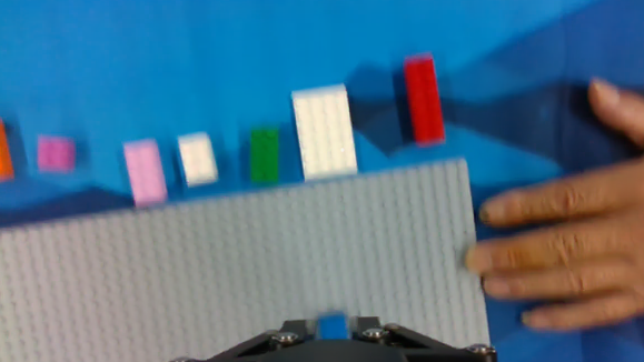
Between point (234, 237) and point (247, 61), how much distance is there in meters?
0.105

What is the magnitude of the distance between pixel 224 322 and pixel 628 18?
30.5 centimetres

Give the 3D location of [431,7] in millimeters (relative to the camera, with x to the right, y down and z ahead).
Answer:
(64, -102, 298)

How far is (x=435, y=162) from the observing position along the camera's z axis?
303mm

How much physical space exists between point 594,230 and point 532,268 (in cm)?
3.9

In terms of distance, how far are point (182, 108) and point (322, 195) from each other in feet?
0.318

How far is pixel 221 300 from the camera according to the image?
1.004 feet

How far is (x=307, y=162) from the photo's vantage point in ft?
0.977

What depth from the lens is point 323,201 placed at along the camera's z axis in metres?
0.303

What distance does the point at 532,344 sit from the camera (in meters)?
0.312

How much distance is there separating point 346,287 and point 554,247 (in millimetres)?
122

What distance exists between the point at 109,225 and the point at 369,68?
181 millimetres

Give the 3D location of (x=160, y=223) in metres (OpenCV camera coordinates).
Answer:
(-0.096, 0.026, 0.303)

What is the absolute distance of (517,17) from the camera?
0.298 meters

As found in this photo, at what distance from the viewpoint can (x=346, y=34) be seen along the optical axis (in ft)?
0.979

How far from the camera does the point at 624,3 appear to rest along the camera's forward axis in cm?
29.8

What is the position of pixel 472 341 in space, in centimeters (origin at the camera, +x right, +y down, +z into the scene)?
(9.4, 10.0, 31.0)

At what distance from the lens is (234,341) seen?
1.007 feet
